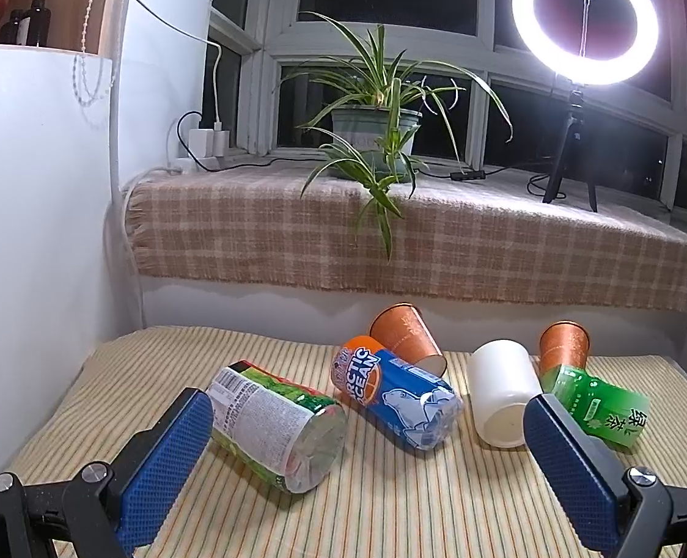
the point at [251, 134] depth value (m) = 1.10
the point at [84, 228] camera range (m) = 0.42
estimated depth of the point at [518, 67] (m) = 1.00
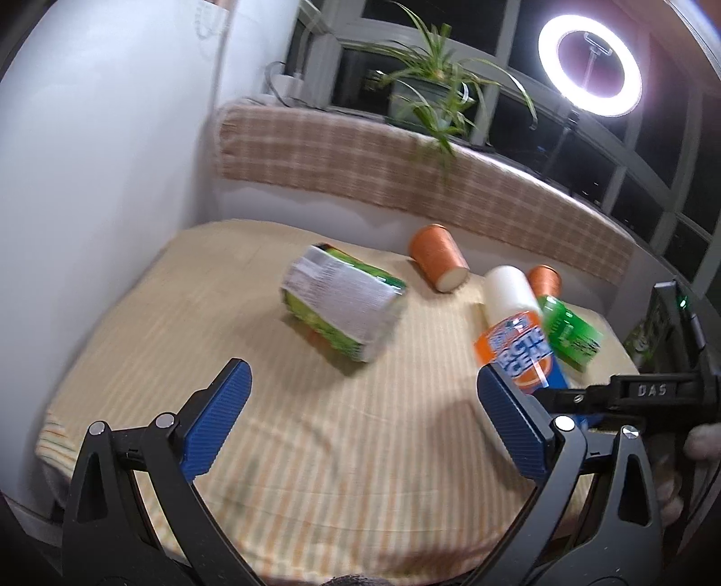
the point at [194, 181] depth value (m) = 0.40
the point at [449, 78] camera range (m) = 0.42
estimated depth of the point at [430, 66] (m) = 0.41
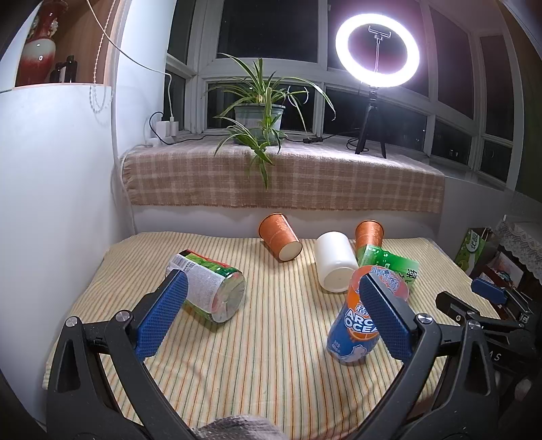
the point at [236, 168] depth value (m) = 0.45
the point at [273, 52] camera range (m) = 0.91
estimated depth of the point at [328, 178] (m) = 0.47
